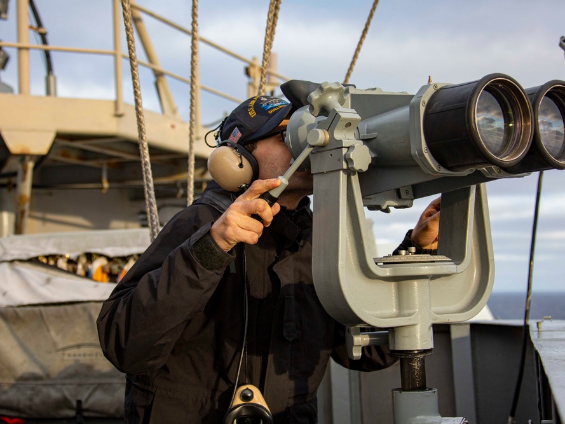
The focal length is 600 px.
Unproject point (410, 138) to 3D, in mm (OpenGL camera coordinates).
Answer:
(257, 148, -1190)

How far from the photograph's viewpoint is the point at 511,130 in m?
1.18

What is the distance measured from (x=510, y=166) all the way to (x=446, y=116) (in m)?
0.18

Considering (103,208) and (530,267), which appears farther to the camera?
(103,208)

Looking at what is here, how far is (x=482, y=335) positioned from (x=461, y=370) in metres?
0.21

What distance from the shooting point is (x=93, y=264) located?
449 centimetres

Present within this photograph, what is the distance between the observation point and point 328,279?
126 cm

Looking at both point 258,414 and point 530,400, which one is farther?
point 530,400

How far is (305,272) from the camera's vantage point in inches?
73.4

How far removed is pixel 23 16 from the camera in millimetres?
5419

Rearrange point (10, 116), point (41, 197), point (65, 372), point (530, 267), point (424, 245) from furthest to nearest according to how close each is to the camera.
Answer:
point (41, 197) → point (10, 116) → point (65, 372) → point (530, 267) → point (424, 245)

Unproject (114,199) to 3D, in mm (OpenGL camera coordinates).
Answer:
(-1908, 144, -6770)

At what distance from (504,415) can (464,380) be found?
225 mm

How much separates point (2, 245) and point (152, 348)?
12.0ft

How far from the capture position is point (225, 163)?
5.62ft

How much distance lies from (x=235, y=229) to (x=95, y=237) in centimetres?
349

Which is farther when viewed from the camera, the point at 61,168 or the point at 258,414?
the point at 61,168

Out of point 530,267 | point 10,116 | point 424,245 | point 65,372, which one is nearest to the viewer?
point 424,245

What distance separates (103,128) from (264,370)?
4229 mm

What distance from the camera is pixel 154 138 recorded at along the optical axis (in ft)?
19.1

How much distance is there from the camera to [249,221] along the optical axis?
1.40 meters

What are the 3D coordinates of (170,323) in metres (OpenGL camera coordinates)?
(-0.28, -0.28, -1.48)

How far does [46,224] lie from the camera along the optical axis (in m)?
6.34
